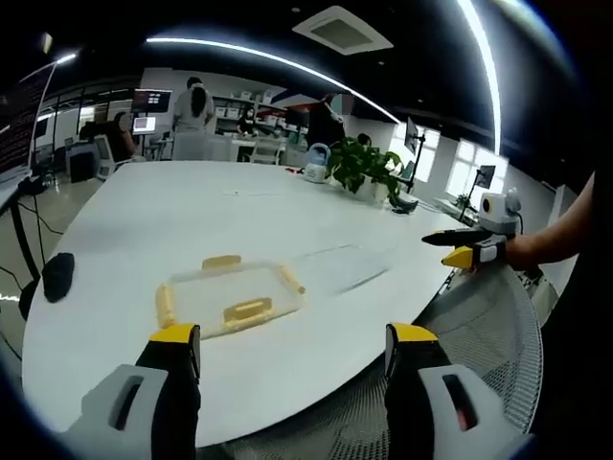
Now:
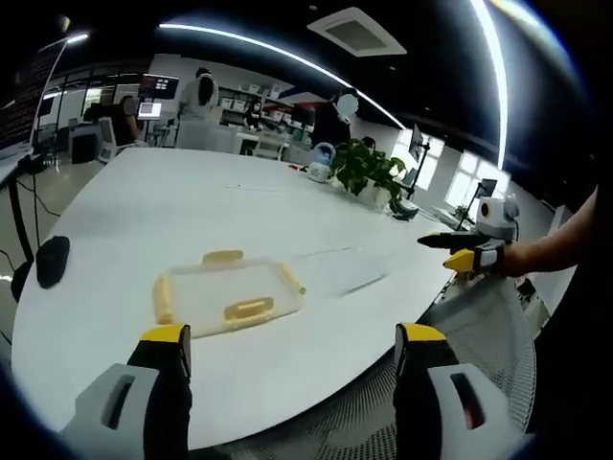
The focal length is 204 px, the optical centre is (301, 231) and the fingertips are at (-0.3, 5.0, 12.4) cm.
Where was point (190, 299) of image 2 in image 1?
[191, 304]
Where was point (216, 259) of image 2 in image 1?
[215, 264]
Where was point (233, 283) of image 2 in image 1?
[232, 286]
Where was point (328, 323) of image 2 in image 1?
[328, 320]
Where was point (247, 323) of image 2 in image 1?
[247, 324]
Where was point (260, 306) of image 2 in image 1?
[258, 306]
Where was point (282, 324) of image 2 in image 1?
[281, 323]
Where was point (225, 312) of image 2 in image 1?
[224, 314]
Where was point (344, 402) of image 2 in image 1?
[346, 399]
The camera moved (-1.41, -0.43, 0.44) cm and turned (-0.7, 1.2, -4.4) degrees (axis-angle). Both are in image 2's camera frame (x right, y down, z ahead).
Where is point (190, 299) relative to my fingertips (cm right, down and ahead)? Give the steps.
Match in image 1: (191, 304)
Lens distortion: too large to triangulate
Depth by eye ≈ 21.3 cm
Right of the camera ≈ -13.6 cm
Down from the camera ≈ 8.3 cm
Offset = (right, down, depth) − fingertips = (-13.6, 8.3, 21.3) − (-0.3, 5.0, 12.4) = (-13.3, 3.3, 8.9) cm
If I closed now, would that point be between the fingertips? no
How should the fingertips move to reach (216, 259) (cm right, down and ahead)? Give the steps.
Match in image 1: (215, 264)
Lens distortion: small
Corrected for the turn = (215, 264) rotated by (0.7, -1.2, 4.4) degrees = (208, 255)
Disparity in x = 208 − 216 = -8 px, too small to triangulate
Depth by eye ≈ 26.7 cm
Right of the camera ≈ -11.9 cm
Down from the camera ≈ 3.9 cm
Offset = (right, down, depth) − fingertips = (-11.9, 3.9, 26.7) − (-0.3, 5.0, 12.4) = (-11.6, -1.1, 14.3) cm
If I closed now, would that point be between the fingertips? no
